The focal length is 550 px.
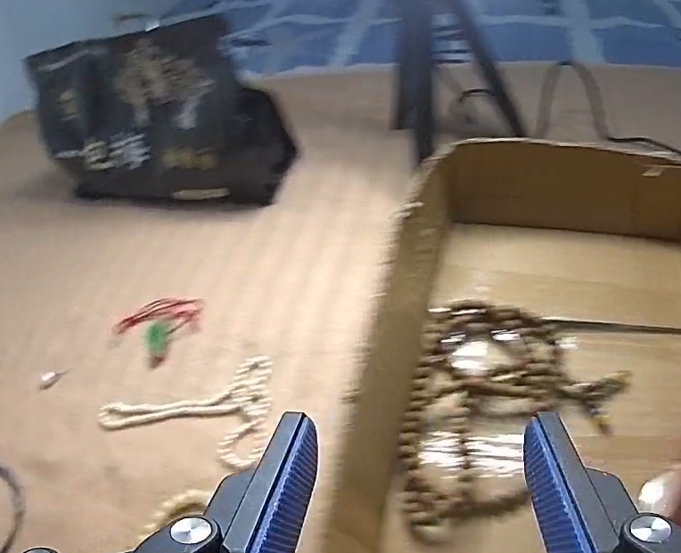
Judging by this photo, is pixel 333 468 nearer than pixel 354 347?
Yes

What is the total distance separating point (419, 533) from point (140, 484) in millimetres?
154

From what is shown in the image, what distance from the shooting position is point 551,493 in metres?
0.087

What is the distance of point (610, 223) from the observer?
31.2 cm

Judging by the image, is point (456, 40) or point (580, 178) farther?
point (456, 40)

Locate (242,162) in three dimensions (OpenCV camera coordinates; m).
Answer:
(-0.072, -0.081, 0.386)

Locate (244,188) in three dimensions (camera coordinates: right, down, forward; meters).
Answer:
(-0.073, -0.066, 0.406)

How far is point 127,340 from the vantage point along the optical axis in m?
0.348

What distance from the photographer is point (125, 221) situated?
0.442m

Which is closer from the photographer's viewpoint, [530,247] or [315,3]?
[530,247]

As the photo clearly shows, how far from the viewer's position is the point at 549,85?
0.460 meters

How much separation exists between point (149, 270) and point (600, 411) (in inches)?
12.45

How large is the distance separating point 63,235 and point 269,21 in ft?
1.487

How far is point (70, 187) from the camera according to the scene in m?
0.506

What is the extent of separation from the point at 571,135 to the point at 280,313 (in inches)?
10.56

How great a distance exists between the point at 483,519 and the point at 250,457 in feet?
0.397

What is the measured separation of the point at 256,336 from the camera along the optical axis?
12.88 inches

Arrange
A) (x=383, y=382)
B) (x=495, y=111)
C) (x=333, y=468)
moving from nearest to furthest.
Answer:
(x=333, y=468), (x=383, y=382), (x=495, y=111)

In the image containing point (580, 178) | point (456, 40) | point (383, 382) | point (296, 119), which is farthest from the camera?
point (456, 40)

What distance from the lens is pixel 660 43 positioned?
521 mm

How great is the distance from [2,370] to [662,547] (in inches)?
16.63

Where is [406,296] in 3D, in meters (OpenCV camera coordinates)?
(0.033, 0.010, 0.273)

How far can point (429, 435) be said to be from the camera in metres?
0.252
